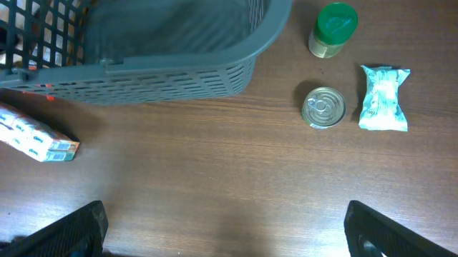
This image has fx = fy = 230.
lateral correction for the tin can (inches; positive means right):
7.0
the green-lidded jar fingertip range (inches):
15.9
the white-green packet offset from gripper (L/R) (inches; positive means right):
11.2
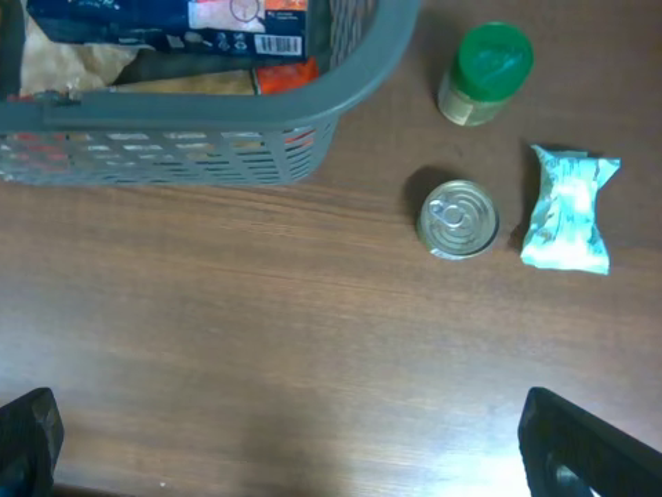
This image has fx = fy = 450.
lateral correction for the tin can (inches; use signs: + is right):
6.3
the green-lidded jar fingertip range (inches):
15.7
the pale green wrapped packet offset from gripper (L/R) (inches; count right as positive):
10.5
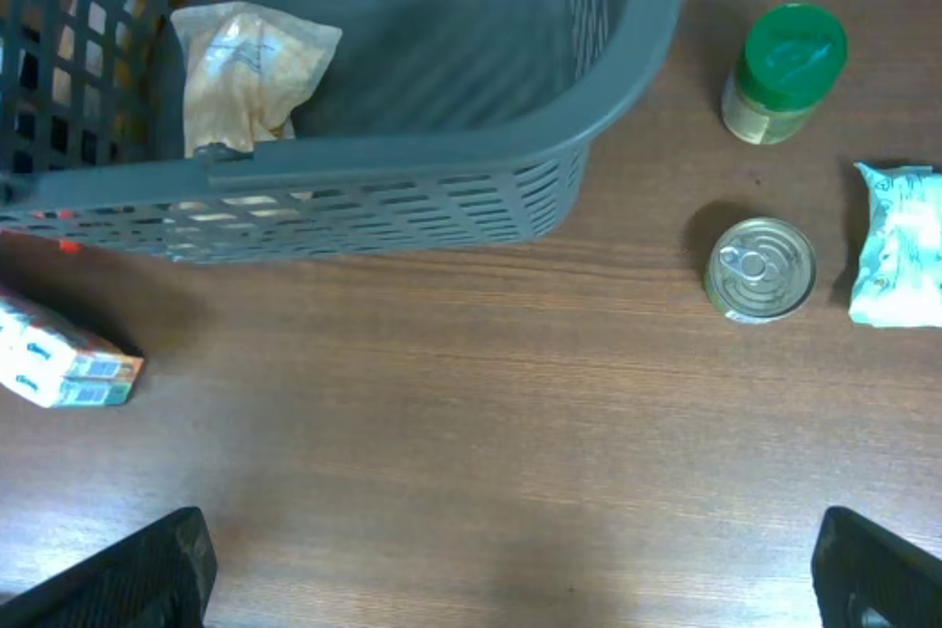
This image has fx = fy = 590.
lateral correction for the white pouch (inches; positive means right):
11.1
